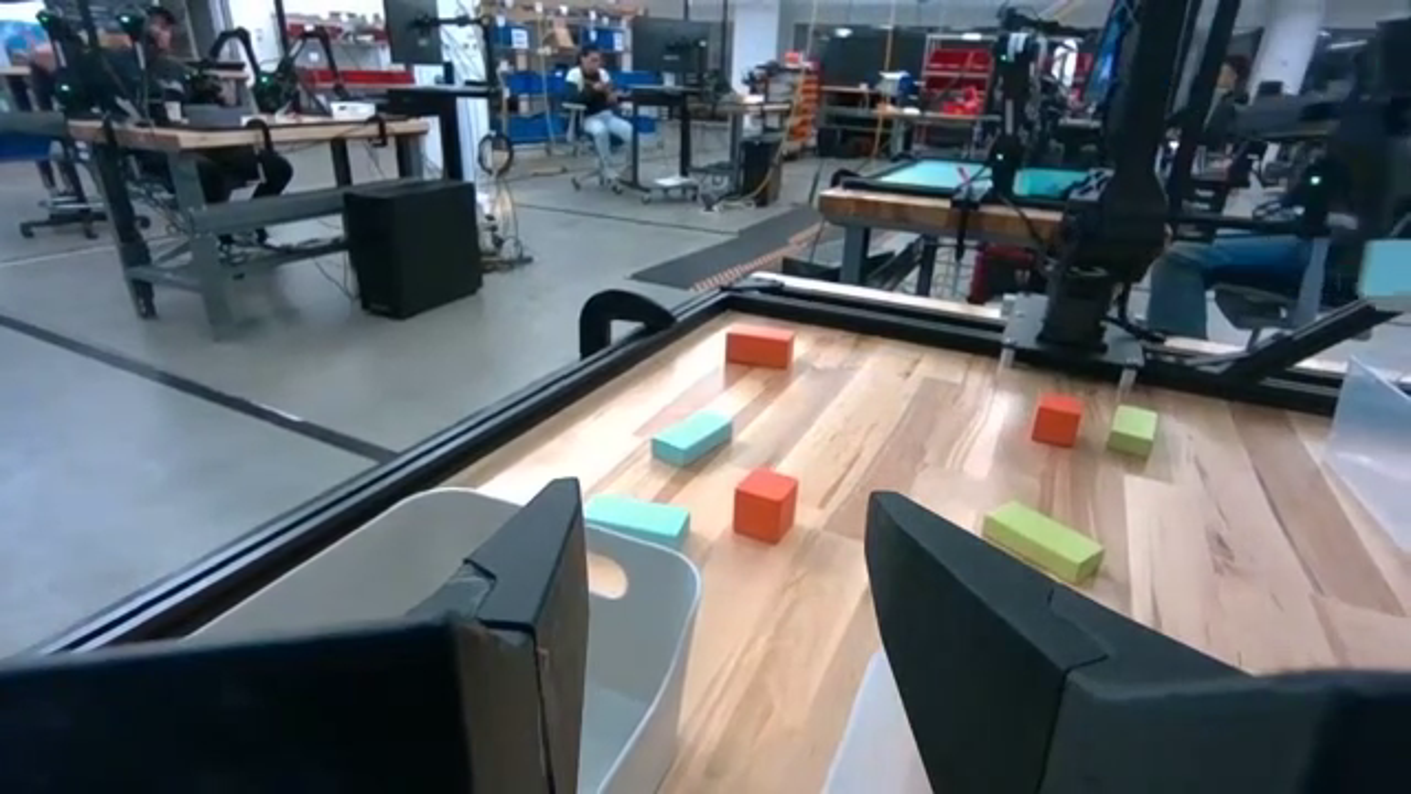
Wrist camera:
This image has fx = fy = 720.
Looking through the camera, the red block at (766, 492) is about 41.7 centimetres away.
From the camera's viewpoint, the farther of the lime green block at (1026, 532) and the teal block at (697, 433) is the teal block.
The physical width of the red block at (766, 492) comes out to 3.6 centimetres.
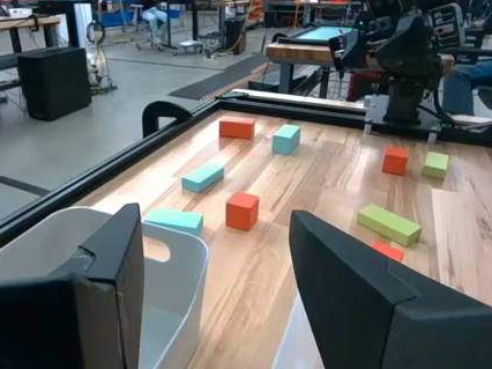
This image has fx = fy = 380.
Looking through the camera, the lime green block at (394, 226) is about 40.1 centimetres away.
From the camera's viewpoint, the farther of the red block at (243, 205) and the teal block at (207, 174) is the teal block.
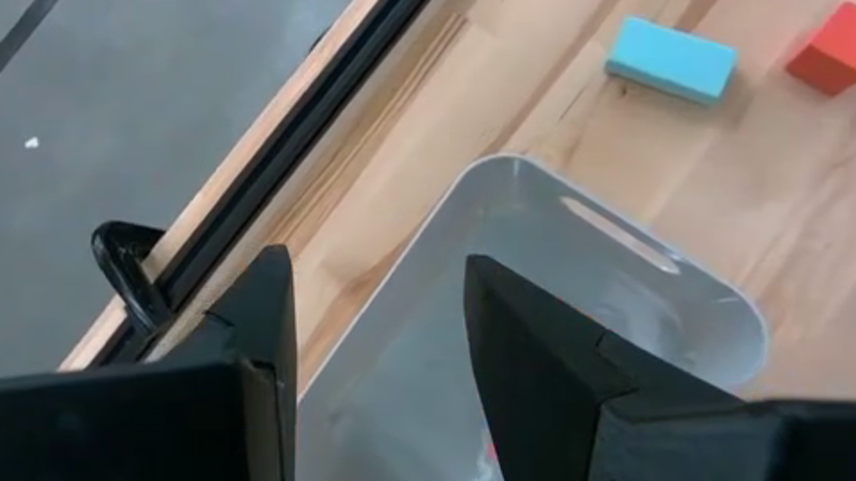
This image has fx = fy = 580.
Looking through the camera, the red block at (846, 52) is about 27.9 centimetres away.
